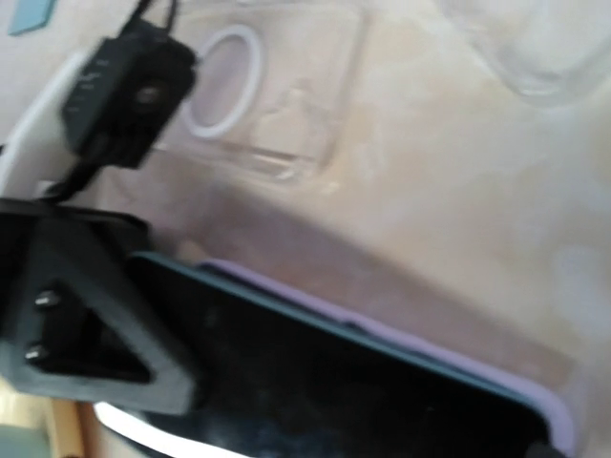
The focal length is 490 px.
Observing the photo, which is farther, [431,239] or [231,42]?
[231,42]

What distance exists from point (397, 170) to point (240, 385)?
0.08 metres

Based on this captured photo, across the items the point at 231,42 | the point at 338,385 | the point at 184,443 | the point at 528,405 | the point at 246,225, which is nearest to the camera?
the point at 528,405

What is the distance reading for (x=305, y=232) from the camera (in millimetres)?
174

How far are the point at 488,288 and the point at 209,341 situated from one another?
0.08 m

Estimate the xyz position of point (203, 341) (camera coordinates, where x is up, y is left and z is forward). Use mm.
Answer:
(-35, 30, 149)

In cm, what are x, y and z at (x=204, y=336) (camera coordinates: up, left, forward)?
(-3.3, 3.0, 14.9)

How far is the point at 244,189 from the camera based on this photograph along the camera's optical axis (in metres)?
0.20

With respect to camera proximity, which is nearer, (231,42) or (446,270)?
(446,270)

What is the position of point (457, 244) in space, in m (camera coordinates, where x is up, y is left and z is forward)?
(-0.004, -0.045, 0.136)

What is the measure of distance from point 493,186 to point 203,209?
0.418 ft

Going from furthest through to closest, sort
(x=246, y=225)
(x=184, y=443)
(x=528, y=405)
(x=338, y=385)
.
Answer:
(x=246, y=225), (x=184, y=443), (x=338, y=385), (x=528, y=405)

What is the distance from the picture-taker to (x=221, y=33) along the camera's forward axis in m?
0.23

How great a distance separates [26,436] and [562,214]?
31.9cm

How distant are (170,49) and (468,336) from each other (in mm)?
135

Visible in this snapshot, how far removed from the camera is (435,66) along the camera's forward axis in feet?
0.48

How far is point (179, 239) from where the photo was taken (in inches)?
8.79

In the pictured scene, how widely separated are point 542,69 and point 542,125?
17 millimetres

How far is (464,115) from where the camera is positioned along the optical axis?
14.0 centimetres

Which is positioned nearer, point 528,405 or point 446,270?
point 528,405

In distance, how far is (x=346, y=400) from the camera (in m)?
0.13

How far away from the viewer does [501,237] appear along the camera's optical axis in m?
0.13

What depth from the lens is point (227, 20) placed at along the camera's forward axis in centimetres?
22.3
